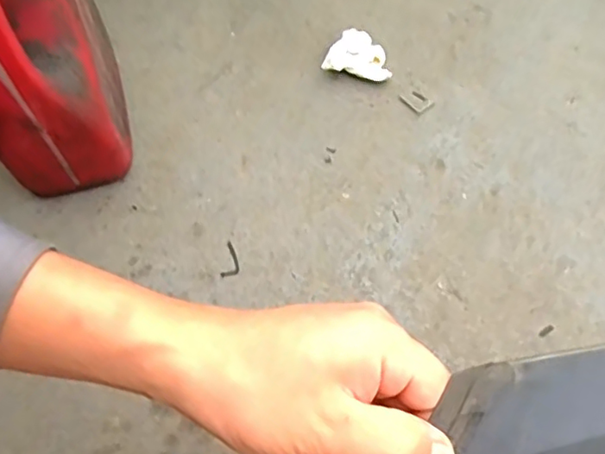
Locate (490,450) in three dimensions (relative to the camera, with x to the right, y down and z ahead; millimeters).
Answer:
(73, 87, 228)

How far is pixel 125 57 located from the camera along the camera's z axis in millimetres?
639

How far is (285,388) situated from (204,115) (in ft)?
1.48

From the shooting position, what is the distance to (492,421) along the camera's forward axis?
0.23m

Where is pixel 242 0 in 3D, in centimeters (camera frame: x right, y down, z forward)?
(-6.9, -26.4, 68.4)

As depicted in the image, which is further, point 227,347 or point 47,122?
point 47,122

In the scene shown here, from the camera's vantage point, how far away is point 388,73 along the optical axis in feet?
2.03

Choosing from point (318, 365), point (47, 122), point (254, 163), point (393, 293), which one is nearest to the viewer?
point (318, 365)

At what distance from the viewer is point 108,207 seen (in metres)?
0.57

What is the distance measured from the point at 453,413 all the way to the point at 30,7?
41.1 centimetres

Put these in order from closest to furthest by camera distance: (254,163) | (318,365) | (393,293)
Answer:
(318,365) → (393,293) → (254,163)

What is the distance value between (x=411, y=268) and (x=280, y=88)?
24.3cm

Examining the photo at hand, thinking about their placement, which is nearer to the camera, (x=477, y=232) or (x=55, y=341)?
(x=55, y=341)

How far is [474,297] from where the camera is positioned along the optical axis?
533 mm

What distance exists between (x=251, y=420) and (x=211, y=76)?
19.64 inches

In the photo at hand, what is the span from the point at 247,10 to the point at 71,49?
0.876ft

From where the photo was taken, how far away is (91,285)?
0.743 feet

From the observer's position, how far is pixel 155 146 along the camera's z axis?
23.36 inches

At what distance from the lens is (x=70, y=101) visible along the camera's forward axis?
17.66 inches

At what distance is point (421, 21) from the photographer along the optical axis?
2.197ft

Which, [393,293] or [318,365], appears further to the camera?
[393,293]

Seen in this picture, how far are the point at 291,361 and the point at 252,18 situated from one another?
546 millimetres

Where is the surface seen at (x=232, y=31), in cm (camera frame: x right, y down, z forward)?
(-8.0, -22.3, 67.0)
